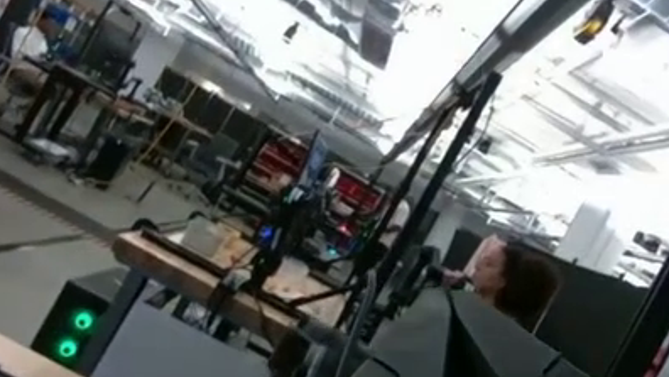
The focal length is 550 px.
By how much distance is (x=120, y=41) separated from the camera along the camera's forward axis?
554.1cm

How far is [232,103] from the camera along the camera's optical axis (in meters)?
5.53

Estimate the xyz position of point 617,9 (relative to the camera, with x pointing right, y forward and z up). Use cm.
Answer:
(167.4, 310.9, 106.5)

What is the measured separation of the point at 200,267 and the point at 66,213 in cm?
310.6

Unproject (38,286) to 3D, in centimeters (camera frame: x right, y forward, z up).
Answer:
(-157.3, 309.7, -53.1)

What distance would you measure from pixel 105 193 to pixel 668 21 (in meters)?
4.93

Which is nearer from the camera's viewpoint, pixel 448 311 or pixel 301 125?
pixel 448 311

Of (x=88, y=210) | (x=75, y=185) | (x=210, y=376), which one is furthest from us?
(x=75, y=185)

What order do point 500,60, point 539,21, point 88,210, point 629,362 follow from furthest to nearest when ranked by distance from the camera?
point 88,210
point 500,60
point 539,21
point 629,362

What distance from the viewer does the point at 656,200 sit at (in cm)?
433.3

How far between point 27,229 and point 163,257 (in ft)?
8.49

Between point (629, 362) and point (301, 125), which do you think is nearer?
point (629, 362)

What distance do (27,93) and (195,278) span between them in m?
4.89

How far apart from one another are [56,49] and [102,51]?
0.41 m

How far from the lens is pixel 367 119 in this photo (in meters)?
5.27

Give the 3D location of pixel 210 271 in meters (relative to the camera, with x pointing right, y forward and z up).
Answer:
(-0.390, 1.790, -0.266)

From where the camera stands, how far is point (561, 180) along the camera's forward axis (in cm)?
470.0

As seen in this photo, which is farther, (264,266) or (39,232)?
(39,232)

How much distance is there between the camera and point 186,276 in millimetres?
1669

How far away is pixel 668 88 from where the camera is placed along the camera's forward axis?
3.44m

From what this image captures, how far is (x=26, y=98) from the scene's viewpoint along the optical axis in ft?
18.68

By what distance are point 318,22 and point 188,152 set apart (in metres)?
1.80

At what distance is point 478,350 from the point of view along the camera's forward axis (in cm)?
7.5
